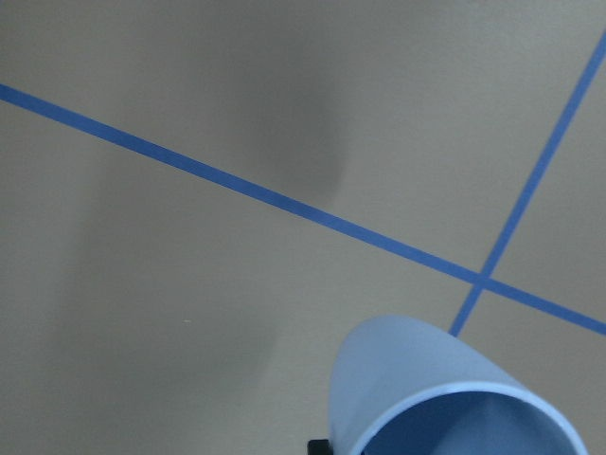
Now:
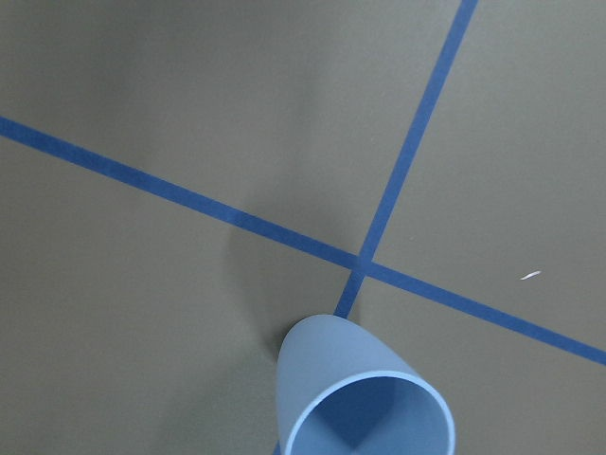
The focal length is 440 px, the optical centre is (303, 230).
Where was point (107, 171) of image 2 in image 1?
[296, 210]
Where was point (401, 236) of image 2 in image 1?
[516, 259]
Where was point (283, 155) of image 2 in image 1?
[429, 197]
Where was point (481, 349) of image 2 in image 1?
[572, 347]
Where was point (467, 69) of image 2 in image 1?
[583, 124]
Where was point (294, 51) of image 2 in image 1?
[444, 114]
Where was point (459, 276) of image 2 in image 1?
[560, 290]
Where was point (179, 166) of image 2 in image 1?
[349, 206]
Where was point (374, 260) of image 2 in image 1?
[492, 277]
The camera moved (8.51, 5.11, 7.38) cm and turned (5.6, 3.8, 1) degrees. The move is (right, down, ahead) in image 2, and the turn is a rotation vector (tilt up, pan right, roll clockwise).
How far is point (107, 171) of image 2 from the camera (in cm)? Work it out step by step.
In image 1: (296, 210)
Lens distortion: small
With the camera's turn undone = (296, 210) rotated by (-5.6, -3.8, -1) degrees = (267, 253)
Disparity in x = 267 - 107 = 160 px
Pixels from centre = 267 - 303 = -36 px
Depth = (focal length * move right - pixels from centre * move ahead) / disparity = (440 * 8.51 - (-36) * 7.38) / 160 = (3744.4 - (-265.68)) / 160 = 4010.08 / 160 = 25.1 cm
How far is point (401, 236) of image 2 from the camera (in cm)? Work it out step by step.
In image 1: (516, 259)
Lens distortion: small
With the camera's turn undone = (516, 259) rotated by (-5.6, -3.8, -1) degrees = (484, 298)
Disparity in x = 484 - 401 = 83 px
Pixels from centre = 484 - 303 = 181 px
Depth = (focal length * move right - pixels from centre * move ahead) / disparity = (440 * 8.51 - 181 * 7.38) / 83 = (3744.4 - 1335.78) / 83 = 2408.62 / 83 = 29.0 cm
